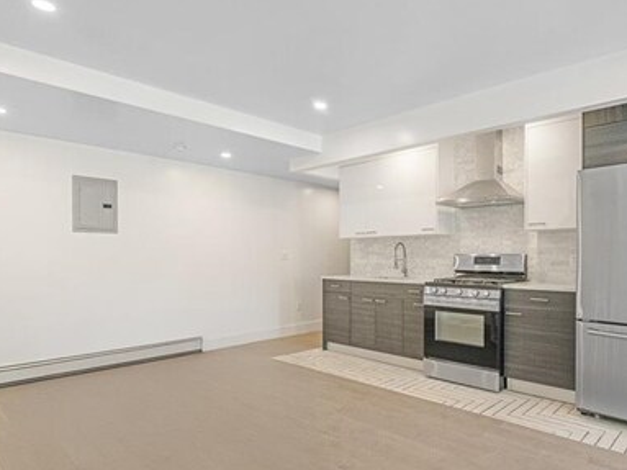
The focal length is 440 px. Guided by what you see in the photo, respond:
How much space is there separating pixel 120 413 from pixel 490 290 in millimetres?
3298

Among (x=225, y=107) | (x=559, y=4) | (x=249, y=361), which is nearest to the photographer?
(x=559, y=4)

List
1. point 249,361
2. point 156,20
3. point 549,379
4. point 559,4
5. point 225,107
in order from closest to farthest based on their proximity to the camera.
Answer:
point 559,4, point 156,20, point 549,379, point 225,107, point 249,361

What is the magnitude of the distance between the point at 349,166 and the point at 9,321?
13.2 feet

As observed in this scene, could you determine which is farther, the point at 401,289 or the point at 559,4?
the point at 401,289

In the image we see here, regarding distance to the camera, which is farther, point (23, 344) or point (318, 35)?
point (23, 344)

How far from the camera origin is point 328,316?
5835 mm

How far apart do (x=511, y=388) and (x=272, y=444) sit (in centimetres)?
226

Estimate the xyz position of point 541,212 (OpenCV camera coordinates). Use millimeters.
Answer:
(2086, -206, 3826)

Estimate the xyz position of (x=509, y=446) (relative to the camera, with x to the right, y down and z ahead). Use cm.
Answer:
(130, 139, 267)

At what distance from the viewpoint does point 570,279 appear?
3.96 meters

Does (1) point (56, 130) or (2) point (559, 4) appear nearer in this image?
(2) point (559, 4)

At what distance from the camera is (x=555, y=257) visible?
4087 millimetres

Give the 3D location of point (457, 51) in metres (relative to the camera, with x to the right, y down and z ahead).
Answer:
(1.04, -1.29, 3.14)

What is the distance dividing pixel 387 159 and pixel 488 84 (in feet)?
6.00

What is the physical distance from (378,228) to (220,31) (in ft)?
9.97

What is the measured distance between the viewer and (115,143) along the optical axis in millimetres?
5274

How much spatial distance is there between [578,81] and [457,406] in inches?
107

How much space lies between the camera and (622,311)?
2867mm

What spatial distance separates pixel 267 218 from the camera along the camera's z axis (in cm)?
698

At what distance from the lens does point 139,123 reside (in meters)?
4.45

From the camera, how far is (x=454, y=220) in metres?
5.01

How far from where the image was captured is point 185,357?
5.71 m
